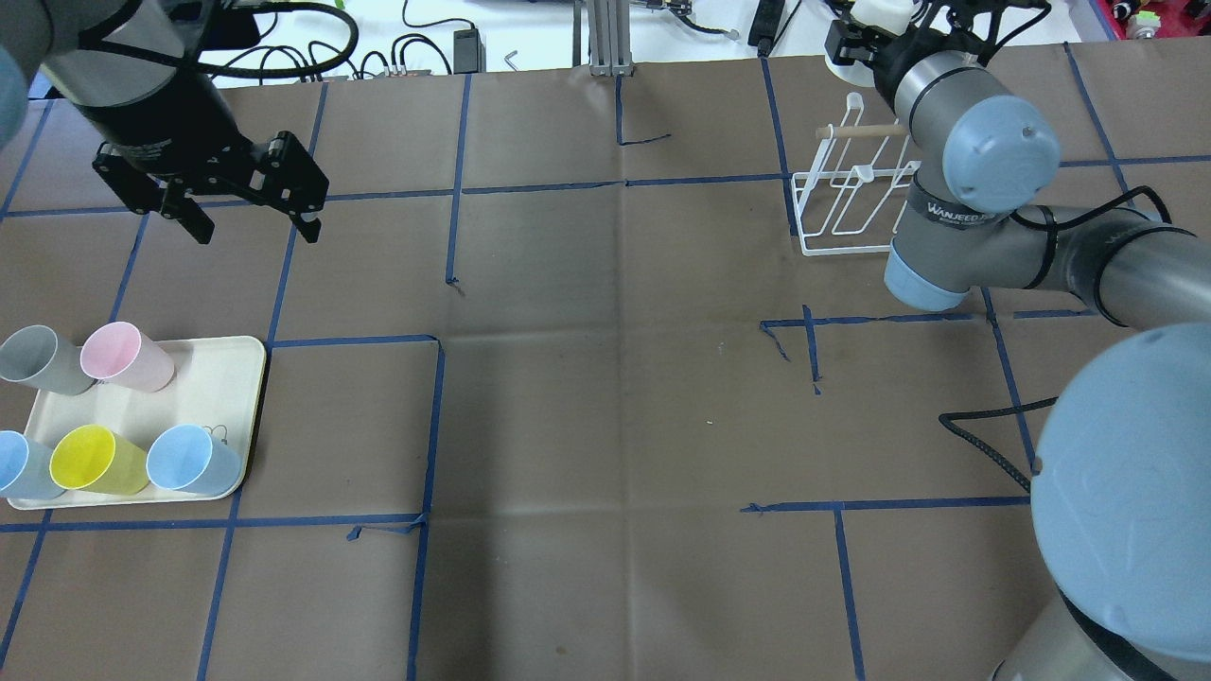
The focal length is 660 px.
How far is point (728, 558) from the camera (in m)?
0.76
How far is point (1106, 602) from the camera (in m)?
0.24
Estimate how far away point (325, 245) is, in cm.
97.4
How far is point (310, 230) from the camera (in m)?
0.54
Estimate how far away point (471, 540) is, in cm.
78.0
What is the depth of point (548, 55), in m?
1.21
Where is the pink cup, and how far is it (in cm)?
(112, 352), 86.0 cm
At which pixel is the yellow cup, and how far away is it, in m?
(89, 457), 0.806 m
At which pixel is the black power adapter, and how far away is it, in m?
(469, 55), 1.193 m
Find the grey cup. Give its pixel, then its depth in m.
(33, 356), 0.861 m
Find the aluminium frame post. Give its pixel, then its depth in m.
(608, 21), 0.975 m
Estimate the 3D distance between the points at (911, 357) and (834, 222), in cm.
20.7
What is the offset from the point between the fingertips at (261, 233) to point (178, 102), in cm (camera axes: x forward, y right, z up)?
-15.1, 2.8, 5.6
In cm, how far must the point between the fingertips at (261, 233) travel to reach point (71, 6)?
23.5
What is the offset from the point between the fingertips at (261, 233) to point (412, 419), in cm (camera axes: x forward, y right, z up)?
29.1, 4.1, -19.2
